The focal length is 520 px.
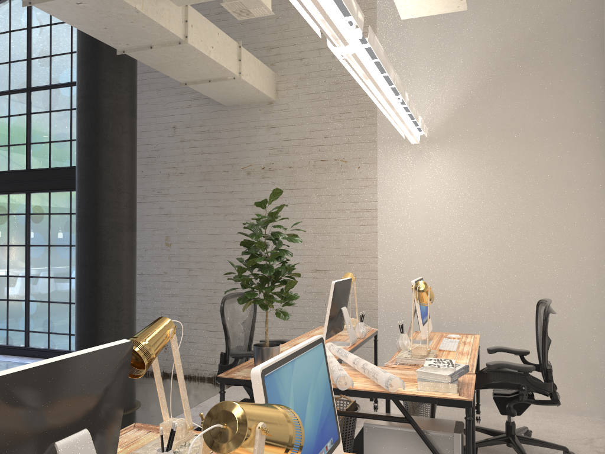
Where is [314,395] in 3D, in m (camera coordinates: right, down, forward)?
(0.03, 0.45, 1.47)

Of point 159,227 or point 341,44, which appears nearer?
point 341,44

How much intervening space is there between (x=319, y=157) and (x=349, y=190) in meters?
0.47

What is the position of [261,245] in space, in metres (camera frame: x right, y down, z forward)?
(-0.23, 0.06, 2.94)

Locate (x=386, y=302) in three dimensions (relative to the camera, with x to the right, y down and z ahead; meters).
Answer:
(0.82, 0.66, 5.11)

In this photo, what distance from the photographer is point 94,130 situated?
15.1 feet

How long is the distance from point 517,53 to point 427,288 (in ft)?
8.77

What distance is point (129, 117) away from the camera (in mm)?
4745

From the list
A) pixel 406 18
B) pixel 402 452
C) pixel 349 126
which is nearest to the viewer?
pixel 402 452

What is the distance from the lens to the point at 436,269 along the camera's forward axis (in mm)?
4950

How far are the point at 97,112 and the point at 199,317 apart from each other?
7.95 feet

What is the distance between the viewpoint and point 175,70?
14.9 feet

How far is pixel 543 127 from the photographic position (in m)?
4.66

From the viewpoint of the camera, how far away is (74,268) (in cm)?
683

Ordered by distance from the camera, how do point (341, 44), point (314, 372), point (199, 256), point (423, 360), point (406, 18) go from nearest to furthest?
point (314, 372) → point (341, 44) → point (423, 360) → point (406, 18) → point (199, 256)

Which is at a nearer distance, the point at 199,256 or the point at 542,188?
the point at 542,188

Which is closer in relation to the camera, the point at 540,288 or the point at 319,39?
the point at 540,288

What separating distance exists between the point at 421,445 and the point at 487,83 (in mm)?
3381

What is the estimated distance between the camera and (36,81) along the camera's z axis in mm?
7104

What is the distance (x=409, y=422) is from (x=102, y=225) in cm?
310

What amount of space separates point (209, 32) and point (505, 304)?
348cm

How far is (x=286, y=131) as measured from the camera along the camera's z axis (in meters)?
5.50

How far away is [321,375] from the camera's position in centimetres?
155
